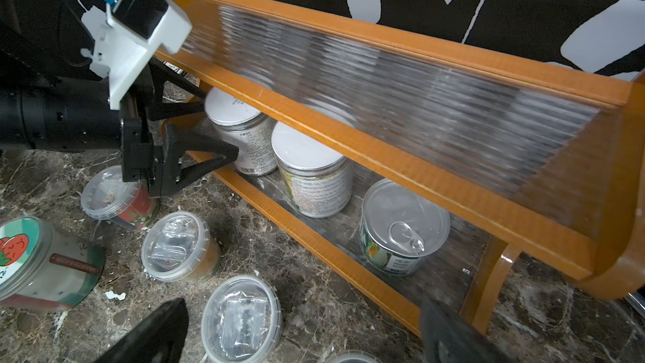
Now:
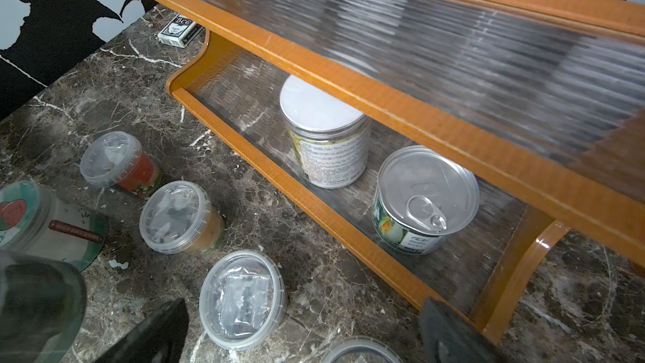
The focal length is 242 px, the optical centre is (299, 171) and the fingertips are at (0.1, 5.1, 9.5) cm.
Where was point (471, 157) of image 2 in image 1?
[434, 193]
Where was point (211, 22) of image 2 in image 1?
[207, 76]
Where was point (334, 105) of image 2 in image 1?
[320, 146]
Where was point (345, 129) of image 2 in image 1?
[330, 167]
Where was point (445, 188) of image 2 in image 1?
[421, 213]
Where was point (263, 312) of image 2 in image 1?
[261, 333]
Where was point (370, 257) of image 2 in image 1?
[358, 278]
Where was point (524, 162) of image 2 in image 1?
[475, 195]
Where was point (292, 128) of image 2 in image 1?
[283, 166]
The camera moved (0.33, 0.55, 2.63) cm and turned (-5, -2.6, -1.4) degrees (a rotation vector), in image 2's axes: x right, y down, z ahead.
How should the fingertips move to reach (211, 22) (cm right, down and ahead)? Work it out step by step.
Match in image 1: (207, 76)
Lens distortion: small, but non-square pixels can throw off triangulation
Depth ≈ 21.0 cm
Right of the camera ≈ -7.7 cm
Down from the camera ≈ -12.1 cm
Offset = (right, down, depth) - fingertips = (-7.7, -12.1, 21.0) - (0.1, 5.1, 9.5) = (-7.8, -17.2, 11.5) cm
Between the fingers? no
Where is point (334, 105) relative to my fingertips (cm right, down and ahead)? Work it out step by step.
Match in image 1: (320, 146)
Lens distortion: small, but non-square pixels can throw off triangulation
Depth ≈ 20.1 cm
Right of the camera ≈ 2.9 cm
Down from the camera ≈ -5.1 cm
Offset = (right, down, depth) - fingertips = (2.9, -5.1, 20.1) - (0.1, 5.1, 9.5) = (2.8, -10.2, 10.6) cm
Between the fingers? no
